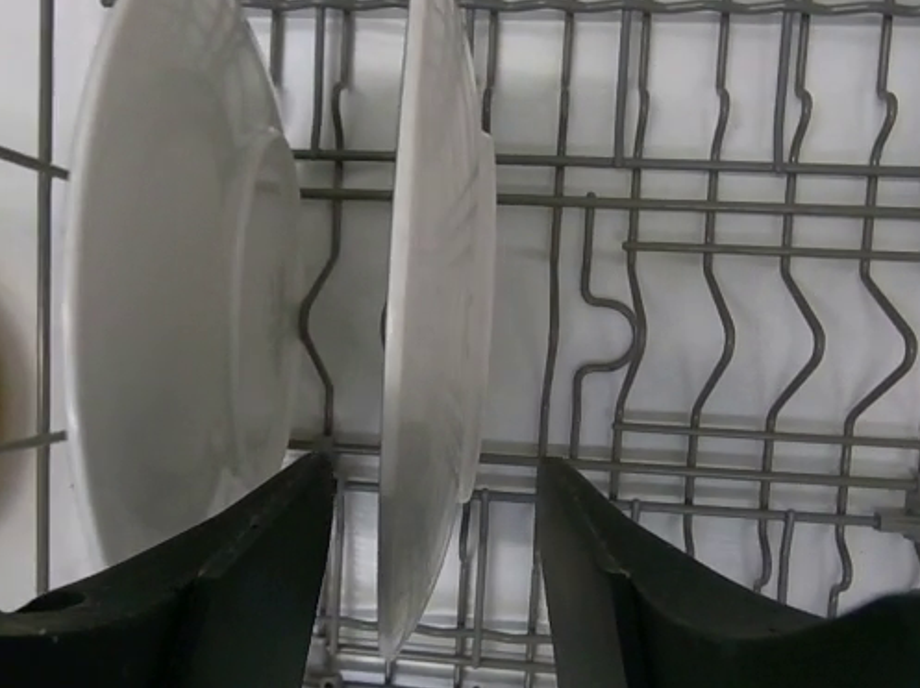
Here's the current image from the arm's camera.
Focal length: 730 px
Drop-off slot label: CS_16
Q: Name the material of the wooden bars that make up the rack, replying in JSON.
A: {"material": "metal wire", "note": "the bars look like grey metal wire, not wood"}
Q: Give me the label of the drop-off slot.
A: The drop-off slot is labelled CS_16.
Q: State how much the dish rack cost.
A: Can't tell from a photo.
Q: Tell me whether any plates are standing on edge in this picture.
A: Yes, they are.
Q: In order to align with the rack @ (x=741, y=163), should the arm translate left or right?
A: Right, no doubt.
